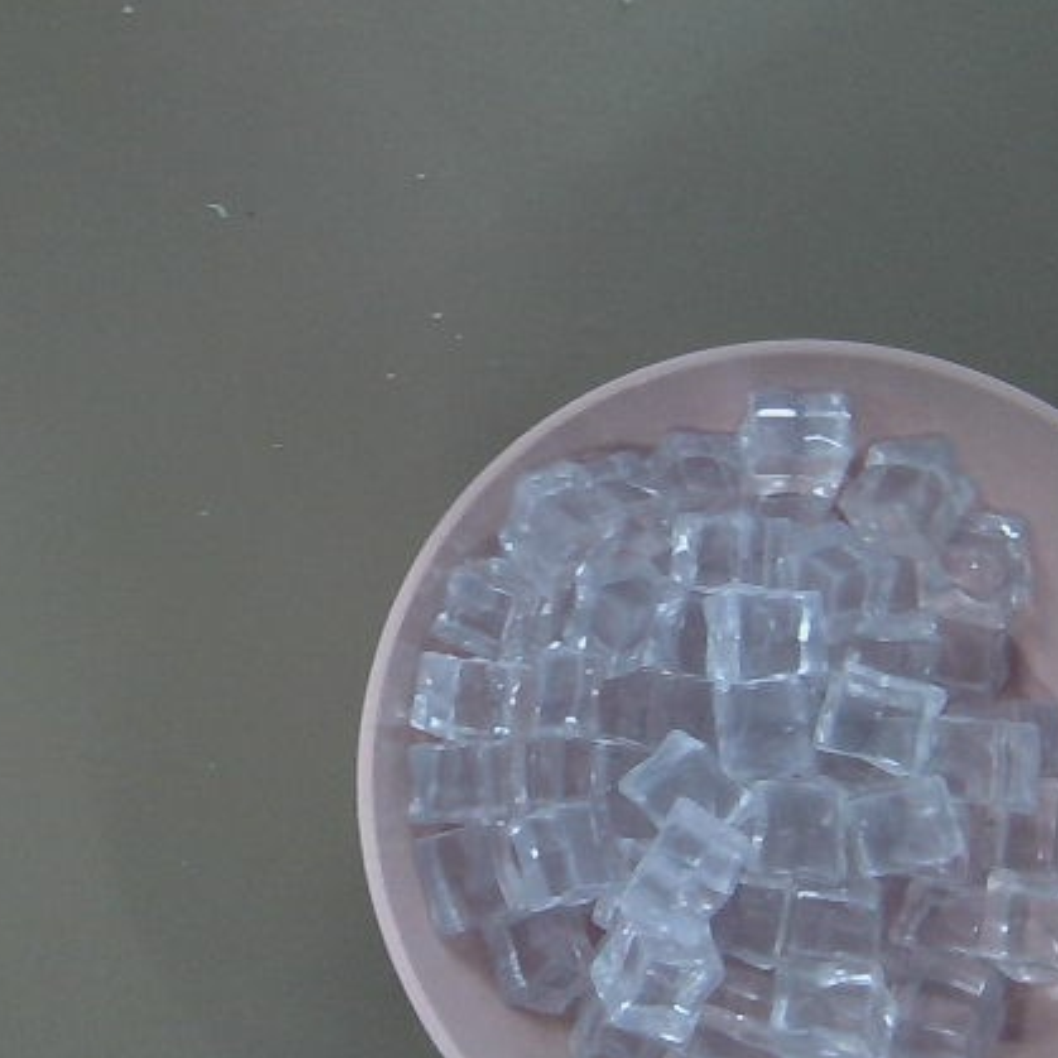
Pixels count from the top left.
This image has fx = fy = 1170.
(1) Does the ice at (877, 718) fit in 0.047 m of space side to side?
1. Yes 2. No
Solution: 1
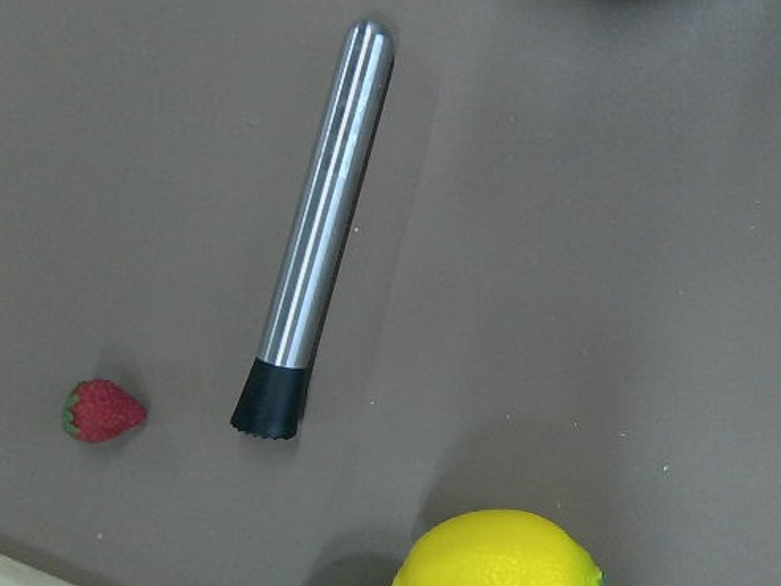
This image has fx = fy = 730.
(2) Does the strawberry fit in 0.071 m of space side to side?
1. No 2. Yes
Solution: 2
